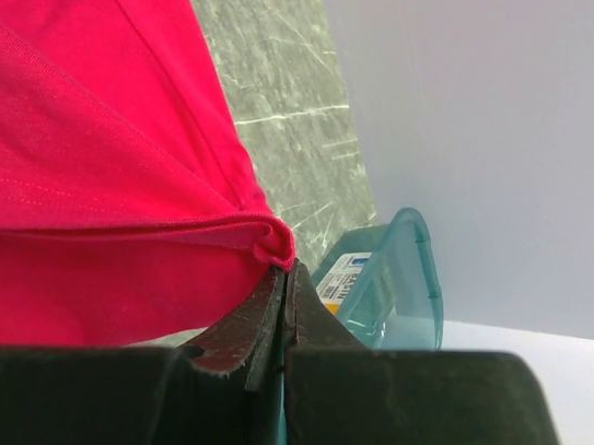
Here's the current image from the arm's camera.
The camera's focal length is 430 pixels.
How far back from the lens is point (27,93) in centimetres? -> ~22.7 cm
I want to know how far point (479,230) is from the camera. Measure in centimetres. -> ~56.1 cm
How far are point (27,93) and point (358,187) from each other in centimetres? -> ~42.1 cm
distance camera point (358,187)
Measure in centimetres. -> ~58.2 cm
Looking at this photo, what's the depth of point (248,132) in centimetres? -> ~40.1 cm
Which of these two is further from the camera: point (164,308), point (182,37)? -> point (182,37)
